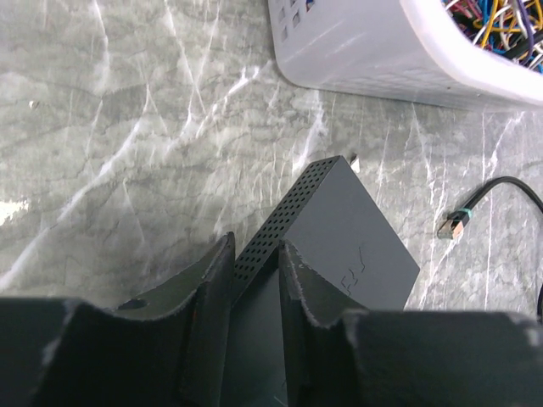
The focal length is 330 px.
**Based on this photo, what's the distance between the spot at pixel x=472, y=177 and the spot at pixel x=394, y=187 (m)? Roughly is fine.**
0.13 m

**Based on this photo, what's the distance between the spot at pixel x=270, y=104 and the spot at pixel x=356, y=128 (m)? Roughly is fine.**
0.07 m

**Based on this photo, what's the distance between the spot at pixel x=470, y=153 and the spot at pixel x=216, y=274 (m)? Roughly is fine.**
0.32 m

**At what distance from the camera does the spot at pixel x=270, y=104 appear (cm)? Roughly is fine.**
19 cm

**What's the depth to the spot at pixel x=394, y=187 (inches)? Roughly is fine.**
10 in

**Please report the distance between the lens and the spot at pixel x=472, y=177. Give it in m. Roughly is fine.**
0.33 m

